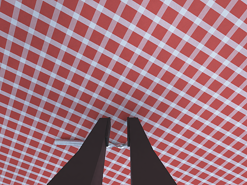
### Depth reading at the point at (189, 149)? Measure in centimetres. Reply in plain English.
Approximately 13.3 cm.

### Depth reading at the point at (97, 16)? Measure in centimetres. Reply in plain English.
Approximately 9.3 cm.

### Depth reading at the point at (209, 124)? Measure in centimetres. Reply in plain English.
Approximately 12.2 cm.

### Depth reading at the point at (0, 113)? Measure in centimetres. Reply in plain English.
Approximately 12.4 cm.

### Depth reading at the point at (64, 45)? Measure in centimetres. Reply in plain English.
Approximately 10.0 cm.

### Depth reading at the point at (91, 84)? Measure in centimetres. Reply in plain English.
Approximately 11.1 cm.

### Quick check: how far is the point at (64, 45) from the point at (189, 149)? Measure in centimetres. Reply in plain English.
Estimated: 11.8 cm.

